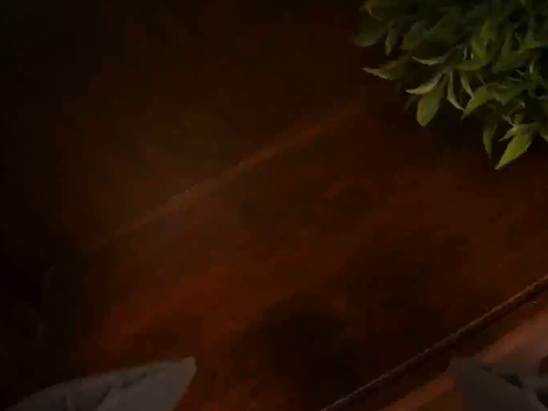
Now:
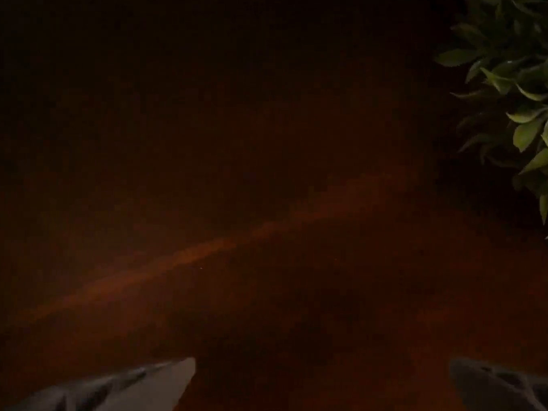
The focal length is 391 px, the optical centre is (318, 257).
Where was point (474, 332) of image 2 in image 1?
[499, 168]
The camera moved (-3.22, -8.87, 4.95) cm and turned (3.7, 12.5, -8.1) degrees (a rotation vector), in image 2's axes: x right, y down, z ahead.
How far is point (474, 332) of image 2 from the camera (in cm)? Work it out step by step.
Match in image 1: (499, 168)
Lens distortion: small
Without the rotation = (499, 168) rotated by (-3.7, -12.5, 8.1) degrees = (410, 218)
Disparity in y = 218 - 332 = -114 px
Pixels from centre = 218 - 257 = -39 px
Depth = (focal length × move down - pixels from centre × move ahead) / disparity = (391 × (-8.87) - (-39) × 4.95) / (-114) = (-3468.17 - (-193.05)) / (-114) = -3275.12 / (-114) = 28.7 cm
